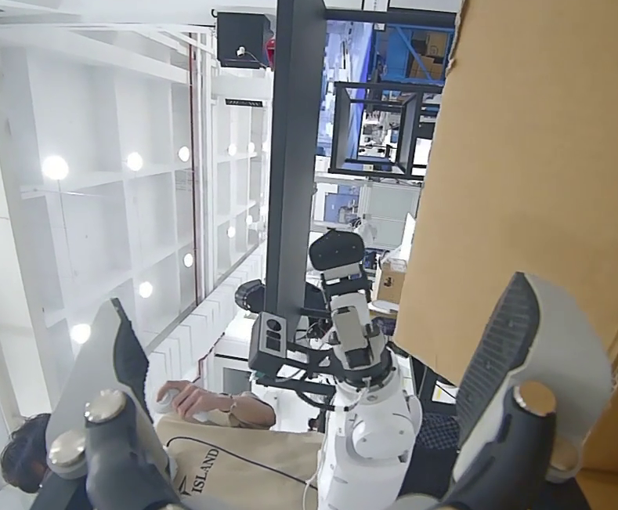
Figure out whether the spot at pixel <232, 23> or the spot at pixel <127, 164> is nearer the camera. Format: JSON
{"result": "spot at pixel <232, 23>"}

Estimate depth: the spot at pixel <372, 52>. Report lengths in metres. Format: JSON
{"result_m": 3.04}

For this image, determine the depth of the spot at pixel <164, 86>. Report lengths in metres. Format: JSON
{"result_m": 4.73}

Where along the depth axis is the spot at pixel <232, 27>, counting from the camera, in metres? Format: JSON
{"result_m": 3.34}

